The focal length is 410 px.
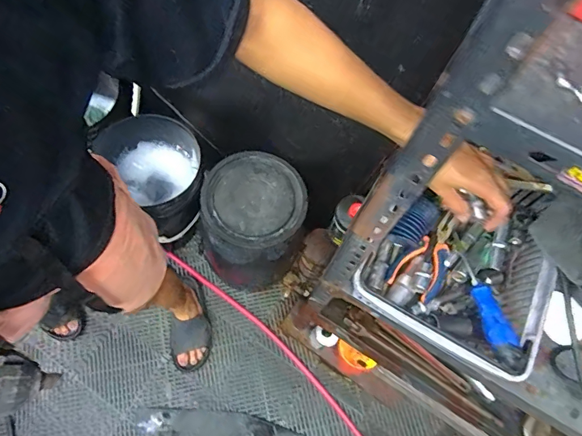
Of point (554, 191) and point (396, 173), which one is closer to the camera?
point (396, 173)

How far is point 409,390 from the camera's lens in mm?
1182

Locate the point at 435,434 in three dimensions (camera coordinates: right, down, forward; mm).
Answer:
(416, 631, 1248)

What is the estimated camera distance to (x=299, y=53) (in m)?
0.41

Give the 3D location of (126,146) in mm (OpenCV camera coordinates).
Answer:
(-503, -217, 1222)

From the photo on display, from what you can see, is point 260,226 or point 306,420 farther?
point 306,420

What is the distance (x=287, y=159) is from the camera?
107.3 centimetres

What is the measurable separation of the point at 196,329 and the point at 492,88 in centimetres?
119.2

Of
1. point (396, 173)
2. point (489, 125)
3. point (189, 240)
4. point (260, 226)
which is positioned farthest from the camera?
point (189, 240)

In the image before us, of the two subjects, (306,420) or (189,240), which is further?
(189,240)

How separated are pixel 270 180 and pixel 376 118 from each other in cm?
61.5

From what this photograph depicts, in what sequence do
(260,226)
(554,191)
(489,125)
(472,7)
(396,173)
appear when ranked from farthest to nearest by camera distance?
(260,226)
(554,191)
(472,7)
(396,173)
(489,125)

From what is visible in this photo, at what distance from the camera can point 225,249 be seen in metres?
1.03

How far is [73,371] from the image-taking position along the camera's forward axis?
47.14 inches

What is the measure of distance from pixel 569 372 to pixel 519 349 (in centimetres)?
13.8

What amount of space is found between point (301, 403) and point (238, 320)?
12.06 inches

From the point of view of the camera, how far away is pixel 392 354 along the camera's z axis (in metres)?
0.92

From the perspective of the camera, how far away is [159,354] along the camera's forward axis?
123.8 centimetres

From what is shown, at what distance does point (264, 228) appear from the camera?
39.86 inches

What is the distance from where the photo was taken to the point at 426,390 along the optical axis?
0.90 metres

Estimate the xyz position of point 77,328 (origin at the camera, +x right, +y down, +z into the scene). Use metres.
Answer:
(-0.658, 0.339, 1.221)

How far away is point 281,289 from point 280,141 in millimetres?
532

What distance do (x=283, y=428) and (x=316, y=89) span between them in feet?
3.50
